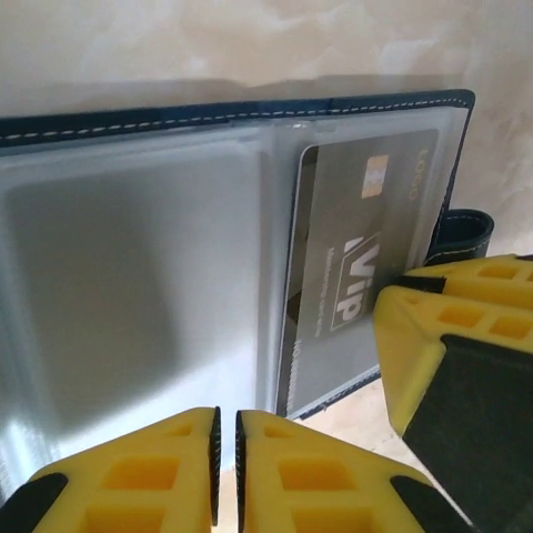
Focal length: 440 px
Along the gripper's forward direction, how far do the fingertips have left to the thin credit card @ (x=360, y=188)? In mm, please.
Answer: 43 millimetres
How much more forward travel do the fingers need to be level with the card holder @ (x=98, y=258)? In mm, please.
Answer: 14 millimetres
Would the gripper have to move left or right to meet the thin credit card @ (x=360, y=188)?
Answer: Right
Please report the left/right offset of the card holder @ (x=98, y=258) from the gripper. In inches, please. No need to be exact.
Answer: 1 inch left
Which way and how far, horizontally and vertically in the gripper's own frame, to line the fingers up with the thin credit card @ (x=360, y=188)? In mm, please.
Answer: Right by 34 millimetres and up by 41 millimetres
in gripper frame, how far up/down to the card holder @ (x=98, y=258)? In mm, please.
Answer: Up by 34 millimetres
